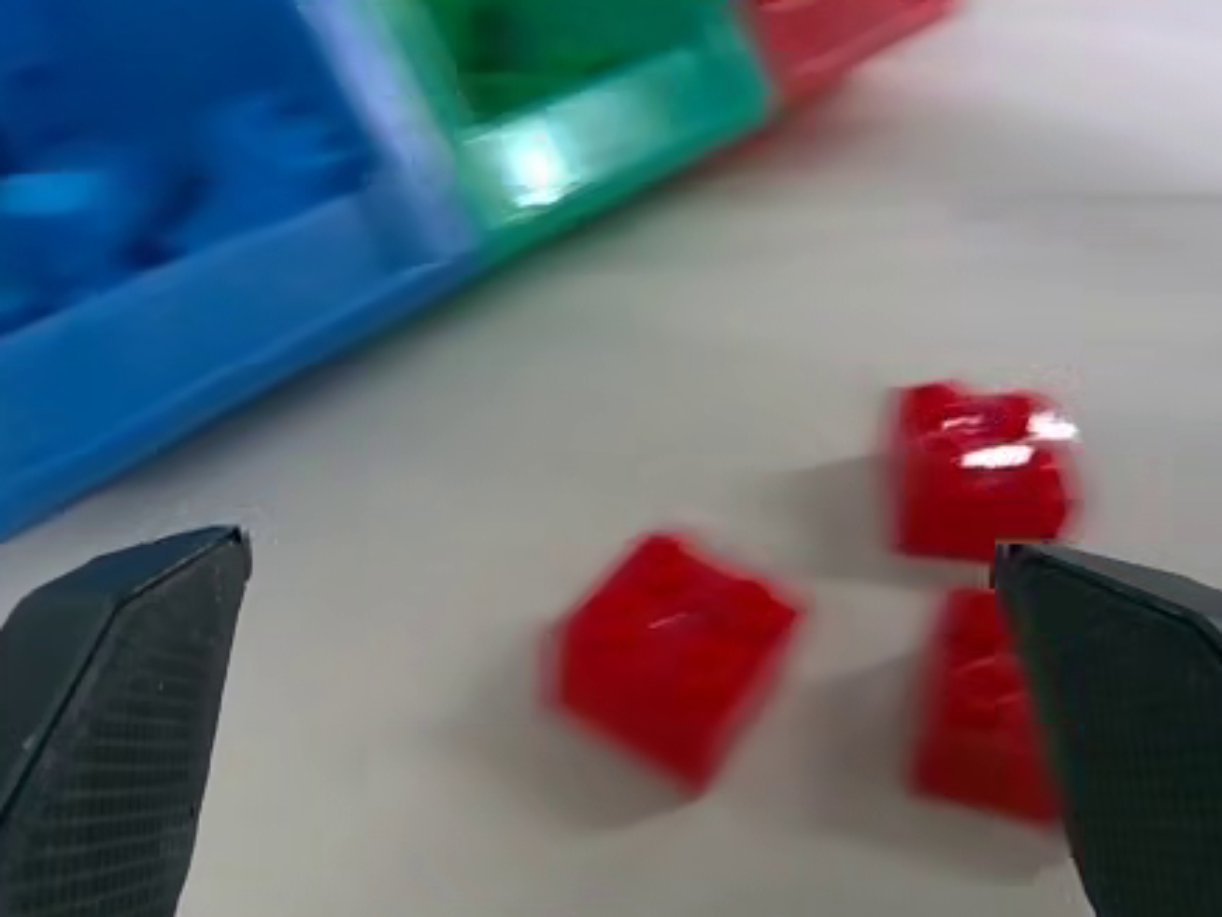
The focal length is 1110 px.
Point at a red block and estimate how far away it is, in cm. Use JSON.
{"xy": [668, 654], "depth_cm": 17.5}
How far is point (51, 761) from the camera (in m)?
0.064
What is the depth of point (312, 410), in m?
0.244
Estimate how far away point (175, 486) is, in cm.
22.4
